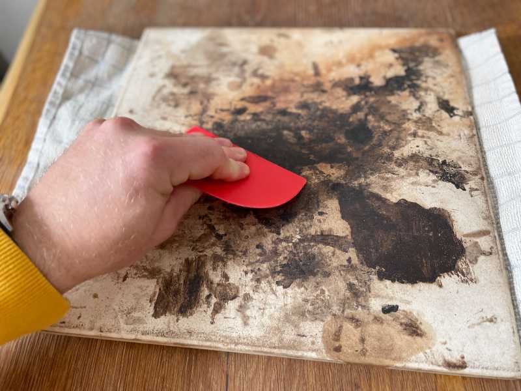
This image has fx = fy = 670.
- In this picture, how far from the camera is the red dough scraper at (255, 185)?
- about 21.4 in
